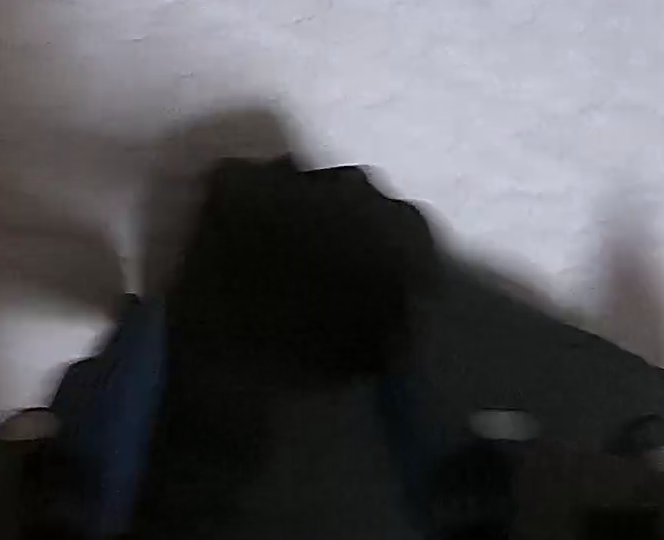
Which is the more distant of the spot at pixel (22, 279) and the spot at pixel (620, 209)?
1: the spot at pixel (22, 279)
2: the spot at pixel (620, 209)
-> 2
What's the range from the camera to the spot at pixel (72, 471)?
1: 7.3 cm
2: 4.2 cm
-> 1
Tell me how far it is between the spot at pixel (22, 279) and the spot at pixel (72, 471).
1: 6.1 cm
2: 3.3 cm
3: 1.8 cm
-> 1
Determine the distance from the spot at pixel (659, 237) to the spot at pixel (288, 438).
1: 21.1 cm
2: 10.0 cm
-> 1
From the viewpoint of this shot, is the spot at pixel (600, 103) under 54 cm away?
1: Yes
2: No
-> 1
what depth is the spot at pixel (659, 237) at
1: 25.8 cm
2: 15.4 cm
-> 1
